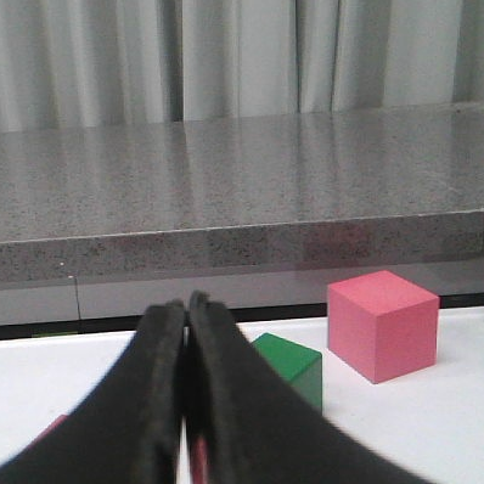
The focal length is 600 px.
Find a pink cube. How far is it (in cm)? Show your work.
Position in the image: (382, 315)
Edge pixels: (383, 271), (383, 381)
Span in the image = 381 − 271 = 110 px
True span ≈ 8.7 cm
Depth = focal length × true span ÷ span in the image = 600 × 8.7 ÷ 110 = 47.5 cm
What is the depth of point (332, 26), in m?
1.09
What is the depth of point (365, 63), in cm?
111.7
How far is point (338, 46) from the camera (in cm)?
110.3
